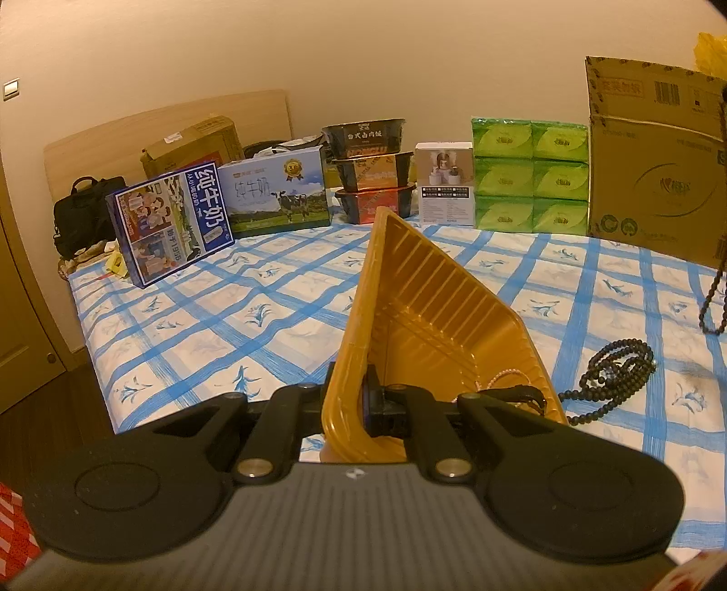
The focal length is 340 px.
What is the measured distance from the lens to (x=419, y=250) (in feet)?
1.057

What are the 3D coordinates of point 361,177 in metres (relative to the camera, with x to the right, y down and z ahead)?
(0.019, -0.268, 0.795)

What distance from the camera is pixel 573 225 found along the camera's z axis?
0.616m

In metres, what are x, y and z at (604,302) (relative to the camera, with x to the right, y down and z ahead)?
(0.368, 0.021, 0.398)

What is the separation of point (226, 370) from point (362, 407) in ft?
1.050

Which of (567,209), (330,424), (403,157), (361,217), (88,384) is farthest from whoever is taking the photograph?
(88,384)

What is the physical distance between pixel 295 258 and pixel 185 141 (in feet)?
3.136

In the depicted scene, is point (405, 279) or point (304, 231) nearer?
point (405, 279)

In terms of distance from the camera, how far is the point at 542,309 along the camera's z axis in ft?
1.350

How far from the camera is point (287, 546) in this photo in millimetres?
40

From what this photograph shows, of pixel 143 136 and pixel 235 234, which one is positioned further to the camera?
pixel 143 136

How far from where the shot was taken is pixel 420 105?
1298 mm

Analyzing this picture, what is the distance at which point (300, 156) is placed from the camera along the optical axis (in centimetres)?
78.6

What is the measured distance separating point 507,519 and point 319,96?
1874mm

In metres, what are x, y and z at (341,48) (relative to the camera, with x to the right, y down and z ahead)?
(-0.060, -1.168, 1.355)

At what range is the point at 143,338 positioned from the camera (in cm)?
46.1

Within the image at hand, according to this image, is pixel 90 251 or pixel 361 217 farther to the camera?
pixel 90 251

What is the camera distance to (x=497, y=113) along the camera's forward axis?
1.120 m

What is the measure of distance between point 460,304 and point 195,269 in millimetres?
599

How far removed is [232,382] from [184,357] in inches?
4.05

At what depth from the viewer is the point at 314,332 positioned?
1.426ft

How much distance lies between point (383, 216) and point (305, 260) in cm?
39.5

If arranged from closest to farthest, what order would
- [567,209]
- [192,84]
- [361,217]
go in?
[567,209] < [361,217] < [192,84]
